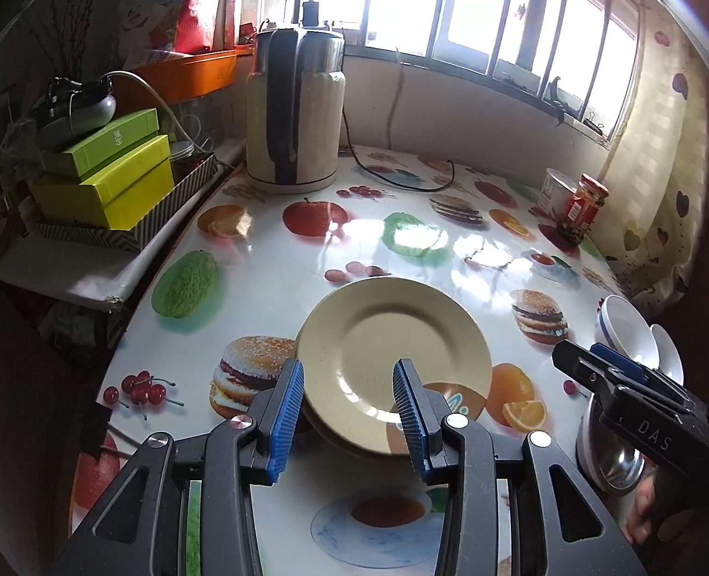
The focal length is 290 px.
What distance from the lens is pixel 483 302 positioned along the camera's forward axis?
0.975 feet

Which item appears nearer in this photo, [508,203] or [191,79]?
[191,79]

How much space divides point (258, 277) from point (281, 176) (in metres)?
0.17

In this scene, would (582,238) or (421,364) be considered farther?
(582,238)

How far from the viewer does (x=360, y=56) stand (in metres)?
0.44

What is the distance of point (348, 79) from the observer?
477 millimetres

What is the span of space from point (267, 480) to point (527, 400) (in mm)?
253

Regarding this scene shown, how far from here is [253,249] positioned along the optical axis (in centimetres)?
30.4

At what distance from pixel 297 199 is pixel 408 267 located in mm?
184

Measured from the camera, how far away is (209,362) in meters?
0.21

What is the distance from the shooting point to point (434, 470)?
0.06 meters

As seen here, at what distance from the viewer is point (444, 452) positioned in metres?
0.07

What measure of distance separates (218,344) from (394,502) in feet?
0.62

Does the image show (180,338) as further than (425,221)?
No

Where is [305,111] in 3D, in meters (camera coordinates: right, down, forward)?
(-0.060, -0.224, 0.308)

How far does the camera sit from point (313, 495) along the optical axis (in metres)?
0.16

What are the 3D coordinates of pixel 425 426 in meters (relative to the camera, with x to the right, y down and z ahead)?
(0.021, 0.040, 0.075)

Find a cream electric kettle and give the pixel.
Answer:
(297, 122)
